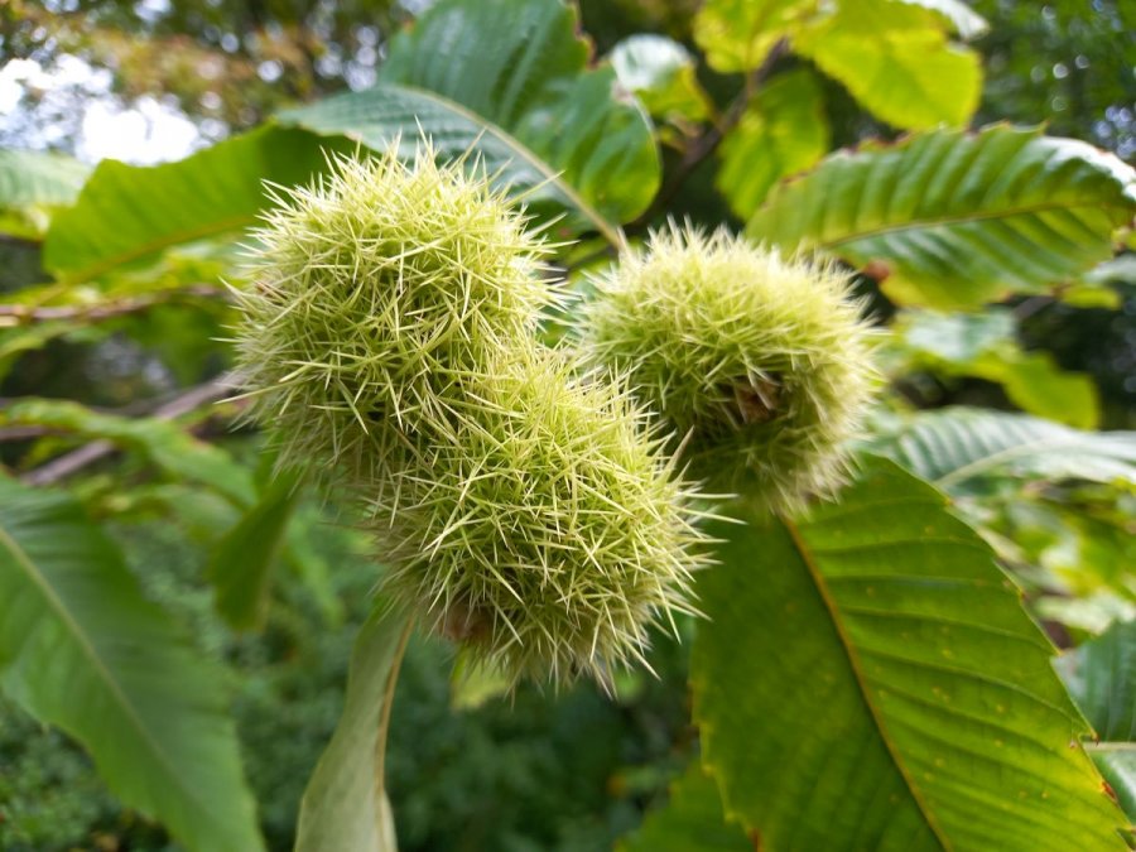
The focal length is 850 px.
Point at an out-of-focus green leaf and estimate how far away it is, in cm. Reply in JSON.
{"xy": [177, 201], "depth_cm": 22.6}
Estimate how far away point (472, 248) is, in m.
0.14
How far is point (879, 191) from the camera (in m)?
0.23
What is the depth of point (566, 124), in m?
0.22
